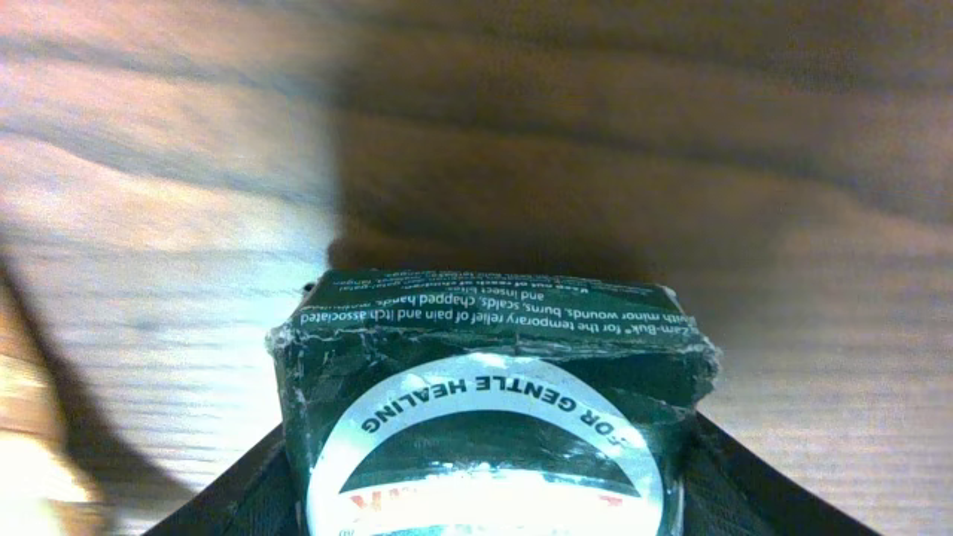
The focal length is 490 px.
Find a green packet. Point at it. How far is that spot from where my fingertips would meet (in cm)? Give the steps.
Where the fingertips would meet: at (471, 443), depth ≈ 9.5 cm
Green packet: at (492, 393), depth ≈ 6.7 cm
Forward = object depth - fingertip depth = 6.7 - 9.5 = -2.8 cm
Right of the fingertips ≈ 0.3 cm
Down from the fingertips ≈ -1.7 cm
Straight-line distance = sqrt(forward^2 + right^2 + down^2) = sqrt((-2.8)^2 + 0.3^2 + (-1.7)^2) = 3.3 cm
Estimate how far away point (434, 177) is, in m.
0.081
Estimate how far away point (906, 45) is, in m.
0.072
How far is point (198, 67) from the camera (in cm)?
7.6
